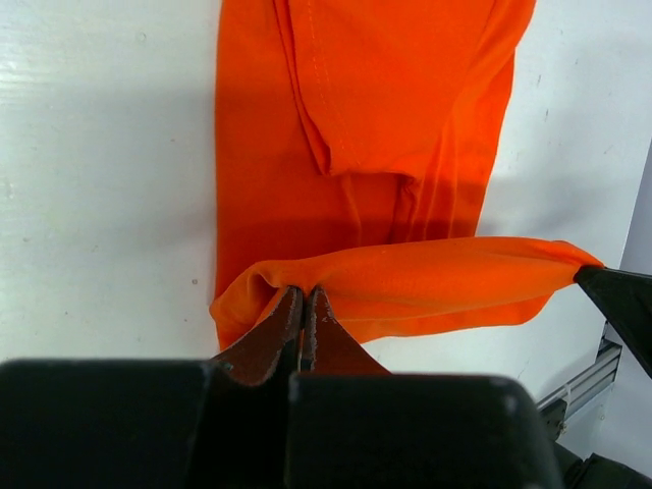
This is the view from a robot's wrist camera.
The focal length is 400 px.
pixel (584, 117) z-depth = 40.7 cm.
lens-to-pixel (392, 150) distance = 25.1 cm.
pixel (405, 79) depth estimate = 24.8 cm.
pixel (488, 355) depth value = 42.6 cm.
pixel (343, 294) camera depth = 17.8 cm.
